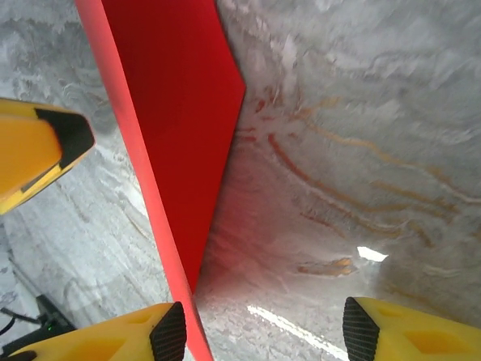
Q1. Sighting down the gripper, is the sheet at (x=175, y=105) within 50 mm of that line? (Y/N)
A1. N

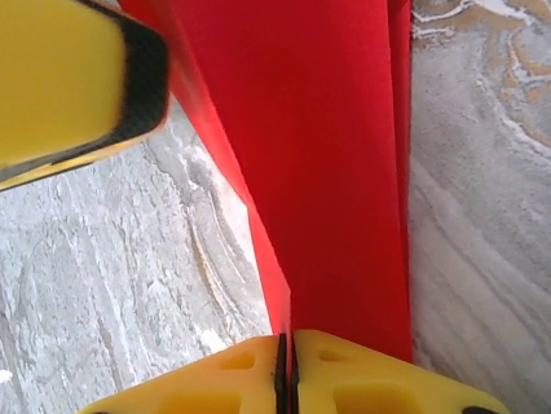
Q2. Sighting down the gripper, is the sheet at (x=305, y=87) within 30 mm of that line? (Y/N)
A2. N

